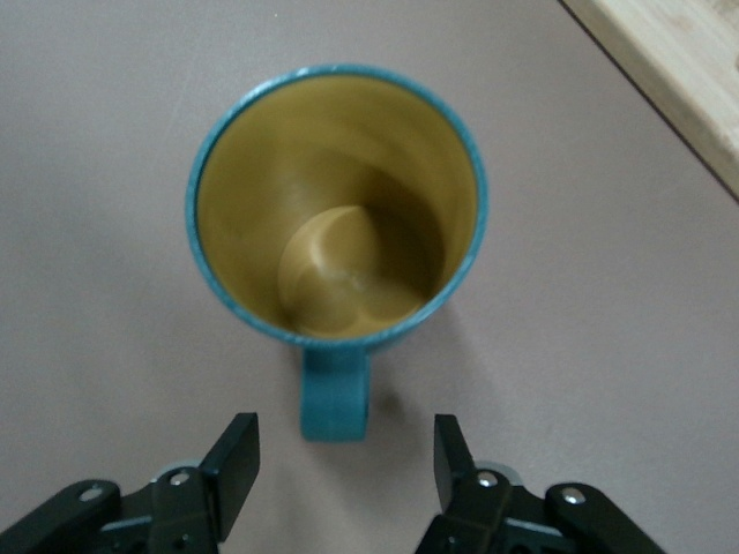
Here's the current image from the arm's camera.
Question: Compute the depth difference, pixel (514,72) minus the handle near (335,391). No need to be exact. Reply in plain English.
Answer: 12 centimeters, approximately.

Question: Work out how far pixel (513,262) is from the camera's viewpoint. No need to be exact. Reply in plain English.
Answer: About 22 centimeters from the camera.

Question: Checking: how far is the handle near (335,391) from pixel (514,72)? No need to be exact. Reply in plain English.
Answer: That's roughly 21 centimeters.

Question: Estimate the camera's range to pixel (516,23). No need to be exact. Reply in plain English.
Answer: That's 25 centimeters.

